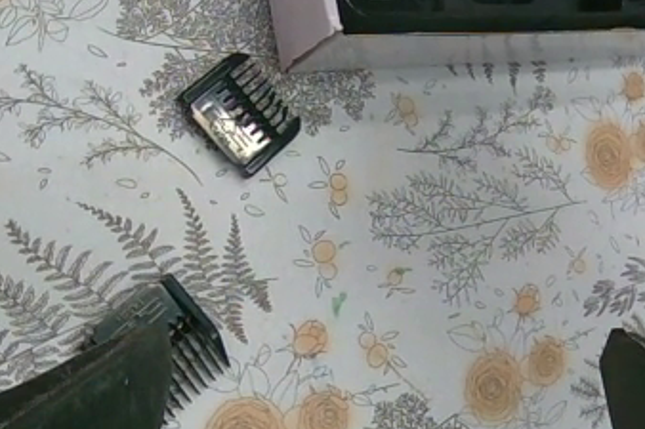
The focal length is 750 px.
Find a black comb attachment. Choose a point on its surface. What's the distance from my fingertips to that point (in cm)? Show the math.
Where the fingertips would meet: pixel (386, 345), depth ≈ 14.9 cm
Black comb attachment: pixel (237, 109), depth ≈ 34.9 cm
Forward = object depth − fingertip depth = 34.9 − 14.9 = 20.0 cm
Right of the fingertips ≈ -7.1 cm
Down from the fingertips ≈ -8.6 cm
Total distance = √(forward² + right² + down²) = √(20.0² + (-7.1)² + (-8.6)²) = 22.9 cm
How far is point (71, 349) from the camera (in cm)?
31.5
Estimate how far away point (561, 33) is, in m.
0.395
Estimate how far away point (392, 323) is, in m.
0.395
